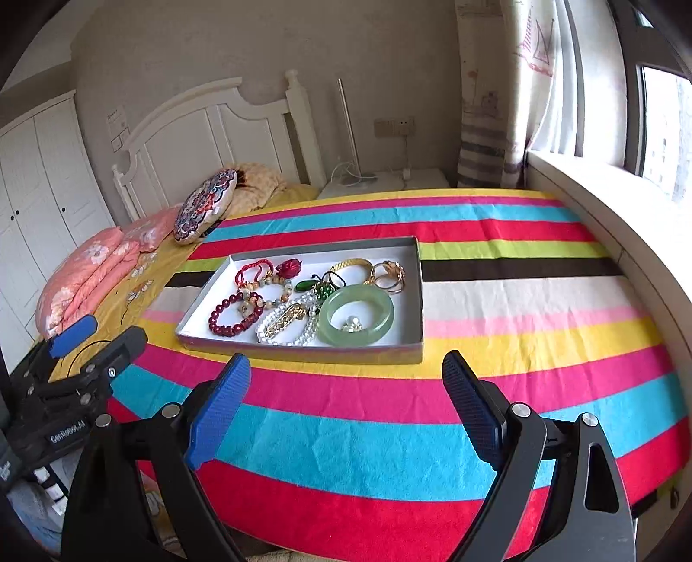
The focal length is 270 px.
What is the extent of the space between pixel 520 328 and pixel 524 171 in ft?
1.836

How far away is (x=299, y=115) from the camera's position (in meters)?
0.964

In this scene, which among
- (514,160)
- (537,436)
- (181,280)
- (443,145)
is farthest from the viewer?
(443,145)

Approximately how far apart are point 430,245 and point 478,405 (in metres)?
0.318

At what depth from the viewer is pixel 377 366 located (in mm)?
239

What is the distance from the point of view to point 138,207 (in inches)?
56.15

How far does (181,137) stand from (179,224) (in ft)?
1.956

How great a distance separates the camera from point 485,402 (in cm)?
7.2

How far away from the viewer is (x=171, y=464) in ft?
0.152

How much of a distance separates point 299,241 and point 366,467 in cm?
37.1

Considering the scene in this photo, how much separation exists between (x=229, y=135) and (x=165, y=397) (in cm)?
124.5

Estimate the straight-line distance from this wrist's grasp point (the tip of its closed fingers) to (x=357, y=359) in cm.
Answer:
11.2

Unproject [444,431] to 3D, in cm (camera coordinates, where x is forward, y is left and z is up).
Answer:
(17.8, -7.6, -11.5)

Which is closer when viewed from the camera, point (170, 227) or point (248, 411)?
point (248, 411)

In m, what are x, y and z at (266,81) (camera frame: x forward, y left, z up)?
(0.898, 0.367, 0.920)

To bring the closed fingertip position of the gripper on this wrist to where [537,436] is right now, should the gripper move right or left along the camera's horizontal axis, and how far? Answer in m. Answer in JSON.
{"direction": "right", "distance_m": 0.054}

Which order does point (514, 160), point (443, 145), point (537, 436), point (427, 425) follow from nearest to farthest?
point (537, 436) < point (427, 425) < point (514, 160) < point (443, 145)

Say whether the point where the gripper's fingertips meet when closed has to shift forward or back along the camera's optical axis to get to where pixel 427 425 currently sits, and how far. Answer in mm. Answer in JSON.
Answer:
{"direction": "forward", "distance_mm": 56}

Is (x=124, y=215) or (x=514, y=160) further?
(x=124, y=215)

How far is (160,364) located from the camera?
285 millimetres

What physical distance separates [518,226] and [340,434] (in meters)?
0.400

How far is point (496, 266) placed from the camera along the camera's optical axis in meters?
0.307

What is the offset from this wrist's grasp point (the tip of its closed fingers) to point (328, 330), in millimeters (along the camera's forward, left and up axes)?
(131, 21, -8)

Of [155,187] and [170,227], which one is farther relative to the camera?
[155,187]

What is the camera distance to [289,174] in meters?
1.174

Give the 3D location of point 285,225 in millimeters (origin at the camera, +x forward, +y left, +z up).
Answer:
(512, 124, 119)

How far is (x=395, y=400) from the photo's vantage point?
0.685 ft
